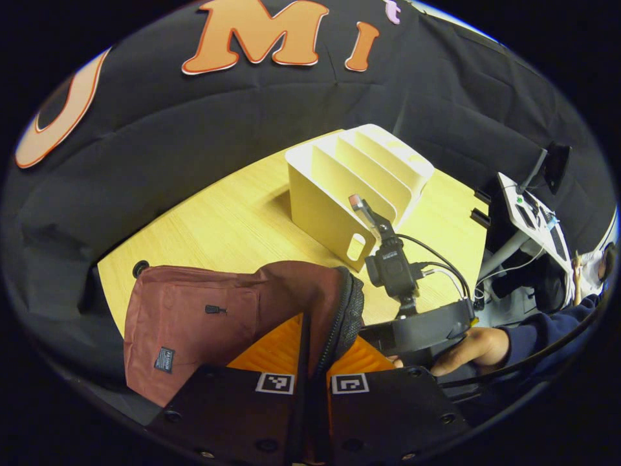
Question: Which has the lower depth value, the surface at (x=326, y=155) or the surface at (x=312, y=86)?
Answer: The surface at (x=326, y=155)

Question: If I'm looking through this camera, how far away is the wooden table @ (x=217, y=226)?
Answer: 19 inches

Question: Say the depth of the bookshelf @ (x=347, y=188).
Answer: 17 inches

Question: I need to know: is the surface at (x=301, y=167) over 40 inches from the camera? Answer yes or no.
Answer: No

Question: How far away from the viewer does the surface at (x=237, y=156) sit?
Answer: 22 inches

